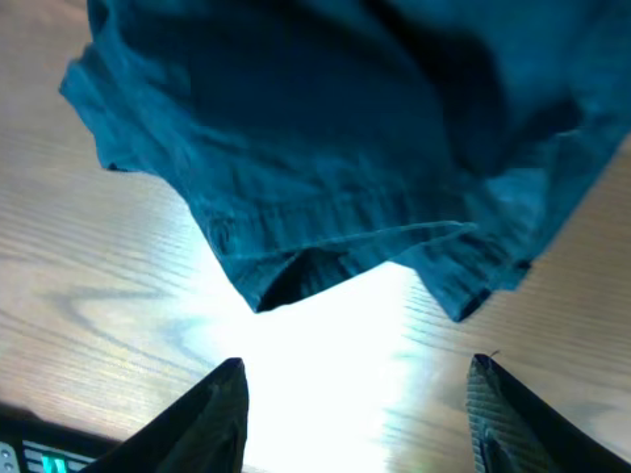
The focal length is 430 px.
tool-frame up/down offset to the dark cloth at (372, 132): up 1.6 inches
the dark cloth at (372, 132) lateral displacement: right 0.2 inches
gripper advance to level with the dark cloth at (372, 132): 3.1 inches
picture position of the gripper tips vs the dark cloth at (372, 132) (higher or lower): lower
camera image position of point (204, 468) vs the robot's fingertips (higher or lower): lower
